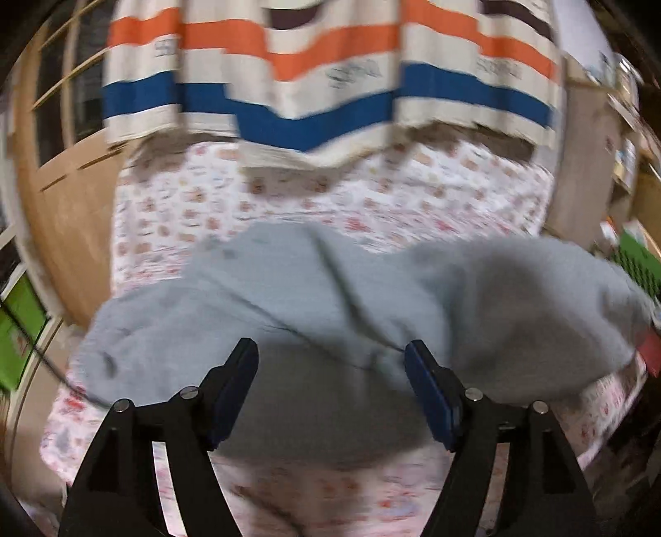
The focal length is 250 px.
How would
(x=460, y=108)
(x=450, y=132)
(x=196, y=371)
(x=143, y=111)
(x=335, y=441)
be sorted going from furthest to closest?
1. (x=450, y=132)
2. (x=460, y=108)
3. (x=143, y=111)
4. (x=196, y=371)
5. (x=335, y=441)

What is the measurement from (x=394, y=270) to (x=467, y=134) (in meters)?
0.539

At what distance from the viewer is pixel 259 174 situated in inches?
17.33

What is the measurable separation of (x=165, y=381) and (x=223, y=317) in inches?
3.24

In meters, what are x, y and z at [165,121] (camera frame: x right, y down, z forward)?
(-0.265, -0.249, 0.291)

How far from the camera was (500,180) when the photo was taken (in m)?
0.489

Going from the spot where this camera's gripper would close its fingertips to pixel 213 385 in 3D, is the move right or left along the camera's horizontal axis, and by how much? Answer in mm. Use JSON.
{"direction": "left", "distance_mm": 40}

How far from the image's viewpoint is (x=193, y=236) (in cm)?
49.1

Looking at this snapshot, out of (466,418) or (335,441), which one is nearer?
(466,418)

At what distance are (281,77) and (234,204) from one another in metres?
0.260

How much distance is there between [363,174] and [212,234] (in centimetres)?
33.5

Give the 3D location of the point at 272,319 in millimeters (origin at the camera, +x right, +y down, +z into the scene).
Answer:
(-52, 39, 224)

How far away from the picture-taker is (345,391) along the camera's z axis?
173 mm

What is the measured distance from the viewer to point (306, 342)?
0.678 ft

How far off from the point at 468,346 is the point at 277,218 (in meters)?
0.391

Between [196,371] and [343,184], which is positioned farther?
[343,184]

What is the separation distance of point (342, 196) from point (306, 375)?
39.1 cm

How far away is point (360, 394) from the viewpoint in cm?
17.1

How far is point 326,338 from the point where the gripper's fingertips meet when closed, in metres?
0.081

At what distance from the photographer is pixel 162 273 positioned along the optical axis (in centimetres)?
31.7

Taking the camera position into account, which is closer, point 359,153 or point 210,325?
point 210,325

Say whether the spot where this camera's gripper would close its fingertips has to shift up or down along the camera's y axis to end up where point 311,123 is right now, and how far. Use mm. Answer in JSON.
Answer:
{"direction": "up", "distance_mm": 273}

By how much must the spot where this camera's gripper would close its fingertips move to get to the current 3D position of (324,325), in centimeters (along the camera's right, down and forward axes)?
(-0.5, 0.8, 8.8)

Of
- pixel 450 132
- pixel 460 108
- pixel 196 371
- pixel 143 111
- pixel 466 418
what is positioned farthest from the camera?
pixel 450 132

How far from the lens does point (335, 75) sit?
29.8 cm

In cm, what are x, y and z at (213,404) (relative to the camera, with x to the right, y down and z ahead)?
(-3.7, 4.1, 6.8)

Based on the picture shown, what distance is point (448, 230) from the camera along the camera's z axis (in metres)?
0.431
